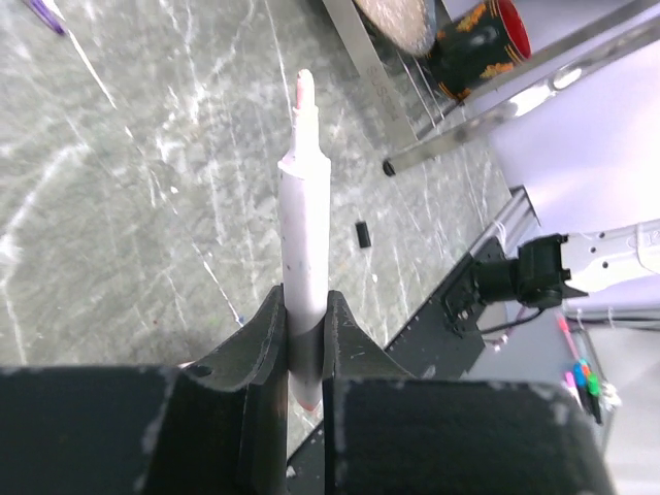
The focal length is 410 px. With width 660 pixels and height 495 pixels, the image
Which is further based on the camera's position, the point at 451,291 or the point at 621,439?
the point at 621,439

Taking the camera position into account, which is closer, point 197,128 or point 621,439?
point 197,128

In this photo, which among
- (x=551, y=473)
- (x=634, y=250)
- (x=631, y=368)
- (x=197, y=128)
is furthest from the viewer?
(x=631, y=368)

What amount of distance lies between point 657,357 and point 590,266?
63.9cm

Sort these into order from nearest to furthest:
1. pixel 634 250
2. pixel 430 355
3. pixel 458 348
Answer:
pixel 634 250, pixel 430 355, pixel 458 348

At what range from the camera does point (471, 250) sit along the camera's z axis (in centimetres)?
63.1

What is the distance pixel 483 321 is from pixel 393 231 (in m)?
0.220

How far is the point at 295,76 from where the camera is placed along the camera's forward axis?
0.449 m

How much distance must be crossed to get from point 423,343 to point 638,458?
3.011ft

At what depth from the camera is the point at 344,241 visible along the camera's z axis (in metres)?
0.454

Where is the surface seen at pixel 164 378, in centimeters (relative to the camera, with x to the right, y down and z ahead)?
(-1.4, 1.1, 3.5)

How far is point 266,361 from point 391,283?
1.374 feet

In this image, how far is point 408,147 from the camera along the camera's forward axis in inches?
21.50

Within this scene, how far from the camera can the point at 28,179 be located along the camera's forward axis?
0.271 m

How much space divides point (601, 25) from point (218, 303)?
23.38 inches

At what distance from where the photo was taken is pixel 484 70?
555mm

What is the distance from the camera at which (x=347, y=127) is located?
0.490 meters

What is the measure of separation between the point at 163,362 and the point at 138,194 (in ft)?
0.435

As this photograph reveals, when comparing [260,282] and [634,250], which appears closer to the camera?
[260,282]

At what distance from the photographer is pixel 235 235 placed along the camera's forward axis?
367mm

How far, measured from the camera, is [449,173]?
625 millimetres

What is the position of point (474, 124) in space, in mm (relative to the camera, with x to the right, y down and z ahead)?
(158, -136, 433)

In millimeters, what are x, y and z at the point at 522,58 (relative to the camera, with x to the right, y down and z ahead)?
(258, -256, 532)
